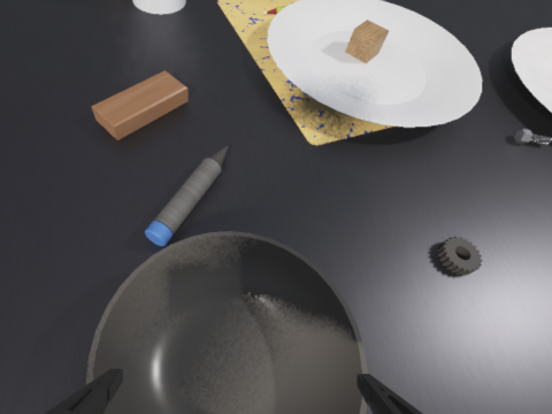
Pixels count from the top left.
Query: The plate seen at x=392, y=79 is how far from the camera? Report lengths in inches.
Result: Approx. 15.5in.
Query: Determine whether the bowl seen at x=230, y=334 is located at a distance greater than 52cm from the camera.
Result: No.
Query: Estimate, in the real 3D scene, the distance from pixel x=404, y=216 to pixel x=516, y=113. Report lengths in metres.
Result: Approx. 0.224m.
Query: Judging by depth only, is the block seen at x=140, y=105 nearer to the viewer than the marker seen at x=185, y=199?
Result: No.
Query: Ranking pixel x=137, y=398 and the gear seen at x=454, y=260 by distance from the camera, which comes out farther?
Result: The gear seen at x=454, y=260.
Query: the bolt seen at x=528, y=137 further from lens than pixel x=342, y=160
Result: Yes.
